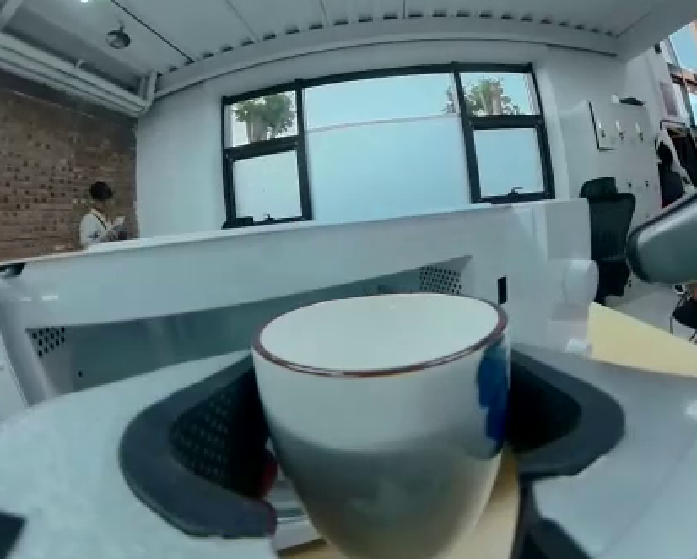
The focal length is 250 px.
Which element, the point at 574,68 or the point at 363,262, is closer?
the point at 363,262

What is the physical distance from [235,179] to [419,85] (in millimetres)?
2045

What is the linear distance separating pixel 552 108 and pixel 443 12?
139.5 centimetres

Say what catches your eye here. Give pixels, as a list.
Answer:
- cup (378, 433)

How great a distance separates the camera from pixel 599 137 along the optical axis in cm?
143.0

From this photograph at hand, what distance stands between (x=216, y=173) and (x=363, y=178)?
4.612ft

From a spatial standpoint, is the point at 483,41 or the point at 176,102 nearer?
the point at 483,41

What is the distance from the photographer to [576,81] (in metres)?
1.503

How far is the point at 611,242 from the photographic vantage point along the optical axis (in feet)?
3.760

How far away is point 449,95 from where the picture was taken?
1961mm

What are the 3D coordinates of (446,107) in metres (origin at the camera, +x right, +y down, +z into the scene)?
(0.938, -1.647, 1.993)

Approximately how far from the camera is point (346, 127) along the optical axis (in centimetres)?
211.0

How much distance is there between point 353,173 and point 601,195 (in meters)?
2.003

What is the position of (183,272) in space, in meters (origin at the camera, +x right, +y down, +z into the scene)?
(-0.072, -0.001, 0.103)

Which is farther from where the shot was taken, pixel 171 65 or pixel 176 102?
pixel 176 102

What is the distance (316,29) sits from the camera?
160.4 cm

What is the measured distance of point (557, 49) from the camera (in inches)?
57.27

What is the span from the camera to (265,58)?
170.5cm
